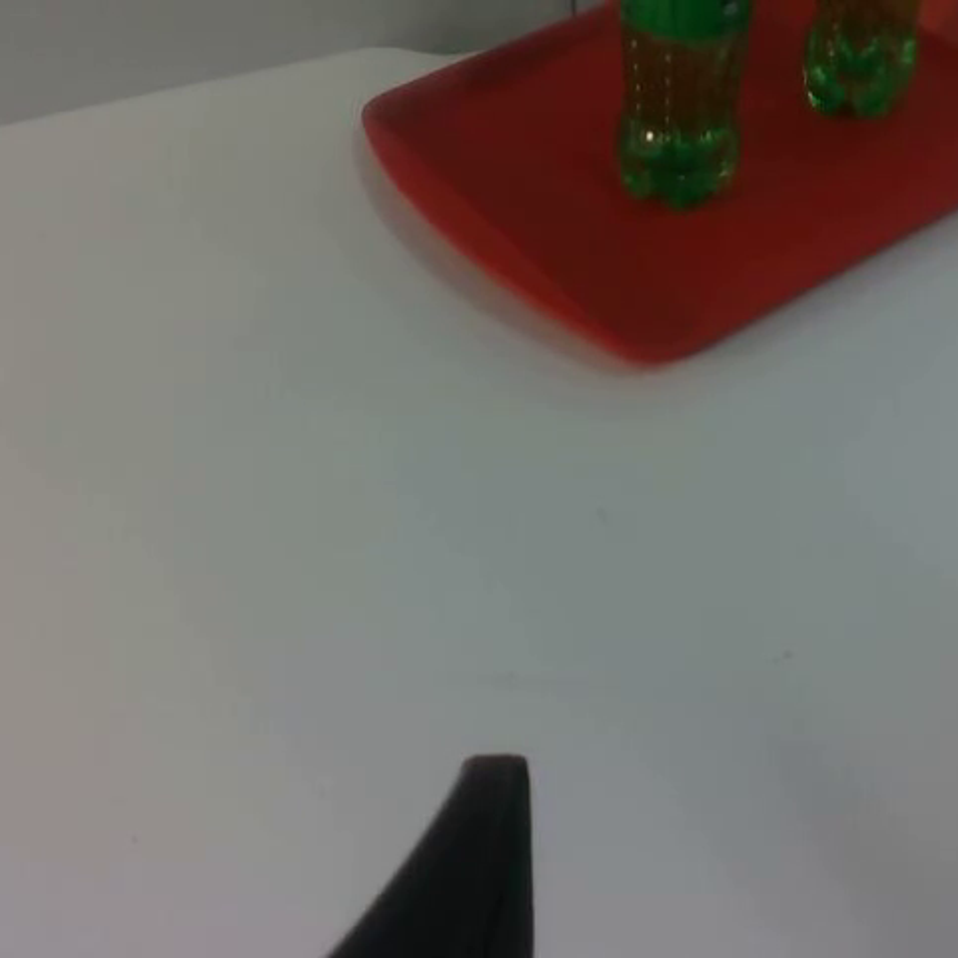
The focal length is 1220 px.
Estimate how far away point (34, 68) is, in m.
0.68
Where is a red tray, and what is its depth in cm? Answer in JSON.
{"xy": [497, 144], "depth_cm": 67.0}
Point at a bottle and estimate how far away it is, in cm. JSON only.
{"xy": [683, 44], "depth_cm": 56.1}
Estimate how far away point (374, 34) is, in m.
0.74
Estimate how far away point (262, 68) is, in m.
0.73
